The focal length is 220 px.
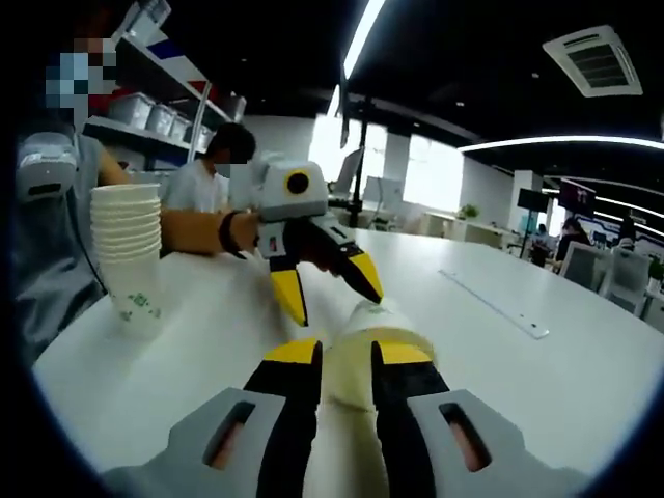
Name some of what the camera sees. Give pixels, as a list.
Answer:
- cup [365,348]

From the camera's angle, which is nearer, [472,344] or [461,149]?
[472,344]

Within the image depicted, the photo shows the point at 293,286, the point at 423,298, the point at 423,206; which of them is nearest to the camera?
the point at 293,286

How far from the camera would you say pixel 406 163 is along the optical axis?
496.2 cm

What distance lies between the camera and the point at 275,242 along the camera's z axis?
0.215m

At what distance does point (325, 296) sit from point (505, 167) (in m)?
7.208

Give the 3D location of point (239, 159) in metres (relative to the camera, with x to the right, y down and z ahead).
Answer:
(-0.539, -0.443, 1.009)

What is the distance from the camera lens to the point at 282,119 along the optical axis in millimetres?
4499

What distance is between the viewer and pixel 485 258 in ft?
2.162

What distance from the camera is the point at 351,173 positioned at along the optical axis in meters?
0.955

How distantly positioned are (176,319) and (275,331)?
0.109 metres

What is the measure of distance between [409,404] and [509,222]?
7086 mm

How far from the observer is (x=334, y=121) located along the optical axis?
15.184ft

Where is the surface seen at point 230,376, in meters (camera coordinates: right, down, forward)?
(-0.087, 0.104, 0.133)

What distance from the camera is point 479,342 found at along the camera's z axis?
20.9cm

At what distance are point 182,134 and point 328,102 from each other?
3329 millimetres

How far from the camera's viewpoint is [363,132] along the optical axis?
3.249ft

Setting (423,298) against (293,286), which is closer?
(293,286)
